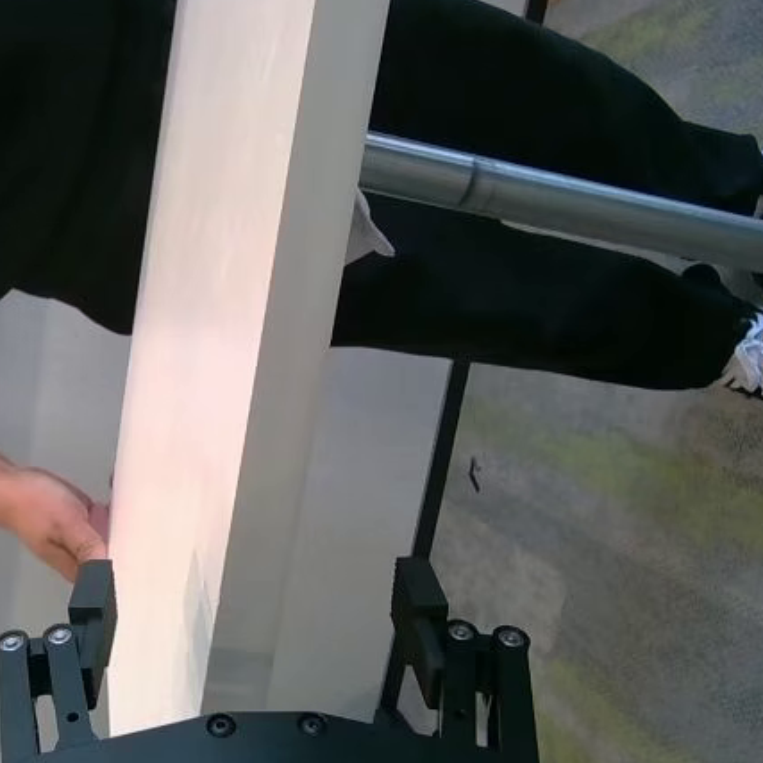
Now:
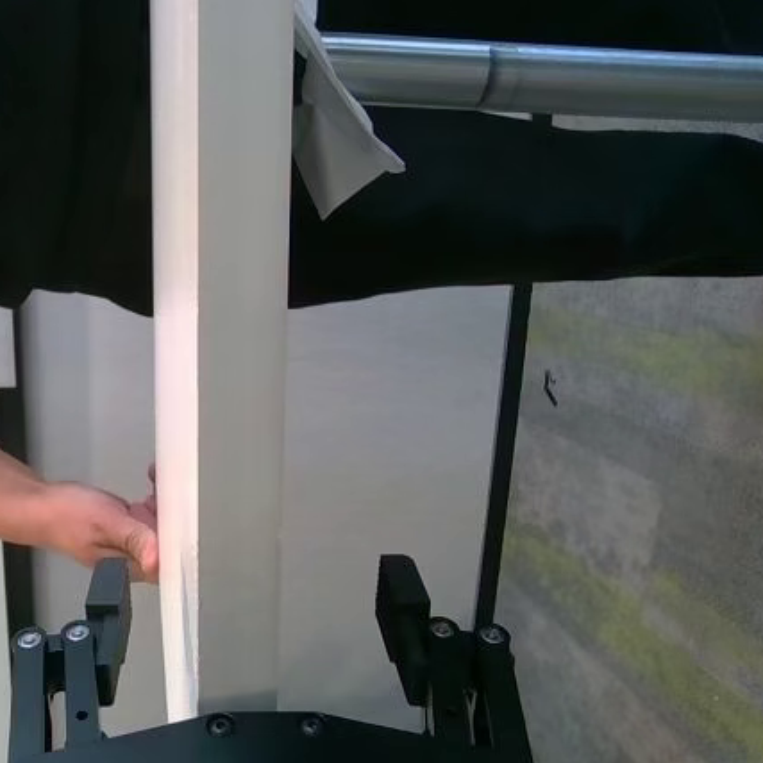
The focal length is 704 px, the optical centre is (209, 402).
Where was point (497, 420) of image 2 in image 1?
[423, 500]
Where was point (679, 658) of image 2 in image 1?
[571, 744]
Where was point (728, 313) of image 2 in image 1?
[638, 424]
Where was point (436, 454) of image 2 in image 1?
[363, 526]
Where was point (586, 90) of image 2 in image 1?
[548, 207]
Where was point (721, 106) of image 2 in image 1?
[653, 239]
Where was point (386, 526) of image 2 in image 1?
[307, 591]
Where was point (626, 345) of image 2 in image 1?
[547, 442]
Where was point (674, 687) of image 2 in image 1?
out of view
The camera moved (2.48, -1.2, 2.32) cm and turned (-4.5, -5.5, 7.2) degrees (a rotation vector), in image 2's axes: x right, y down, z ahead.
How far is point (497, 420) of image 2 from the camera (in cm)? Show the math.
In image 1: (423, 500)
Lens distortion: small
With the camera's turn undone = (423, 500) rotated by (4.5, 5.5, -7.2) degrees = (505, 414)
Parallax in x = 505 - 497 = 8 px, too small to triangulate
Depth by eye ≈ 145.8 cm
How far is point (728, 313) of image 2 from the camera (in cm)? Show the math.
In image 1: (638, 424)
Lens distortion: small
With the camera's turn undone = (638, 424) rotated by (4.5, 5.5, -7.2) degrees = (734, 306)
Parallax in y = 306 - 313 = -7 px, too small to triangulate
Depth by eye ≈ 94.0 cm
